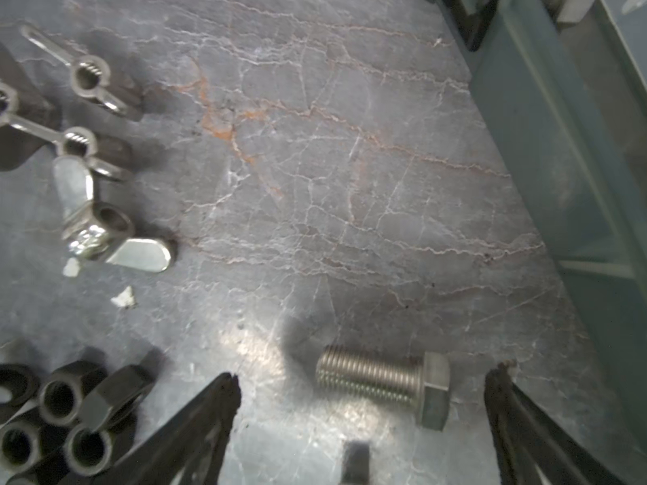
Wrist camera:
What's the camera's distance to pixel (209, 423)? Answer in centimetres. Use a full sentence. Seen from the camera, pixel (209, 423) lies at a depth of 9 centimetres.
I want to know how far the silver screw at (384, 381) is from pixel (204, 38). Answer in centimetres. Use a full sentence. The silver screw at (384, 381) and pixel (204, 38) sit about 17 centimetres from each other.
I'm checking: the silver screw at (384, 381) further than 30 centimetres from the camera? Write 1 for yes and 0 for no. 0
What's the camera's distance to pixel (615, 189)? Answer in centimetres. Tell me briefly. Looking through the camera, pixel (615, 189) is about 6 centimetres away.
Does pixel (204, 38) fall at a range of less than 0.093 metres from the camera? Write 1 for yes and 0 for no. 0
